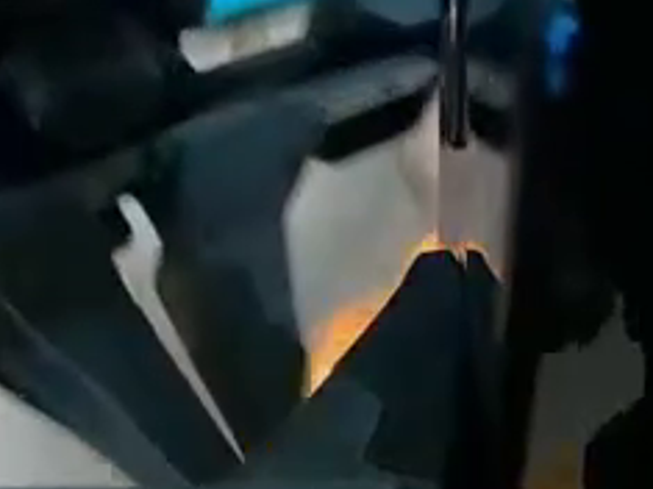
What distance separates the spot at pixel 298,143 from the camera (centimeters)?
I'd estimate 18.4 cm.
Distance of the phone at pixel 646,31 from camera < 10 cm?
Yes
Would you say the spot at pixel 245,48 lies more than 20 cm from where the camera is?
Yes
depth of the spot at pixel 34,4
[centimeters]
Somewhere near 15.8 cm.
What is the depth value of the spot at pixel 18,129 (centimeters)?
Around 16.5 cm.
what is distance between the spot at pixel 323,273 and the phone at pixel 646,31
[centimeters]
It's about 18.8 cm.
